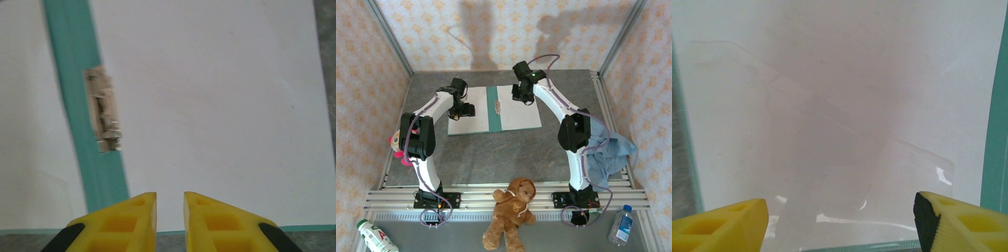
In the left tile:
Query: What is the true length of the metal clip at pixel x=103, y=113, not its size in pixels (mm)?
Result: 99 millimetres
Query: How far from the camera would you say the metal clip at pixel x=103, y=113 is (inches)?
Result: 9.4 inches
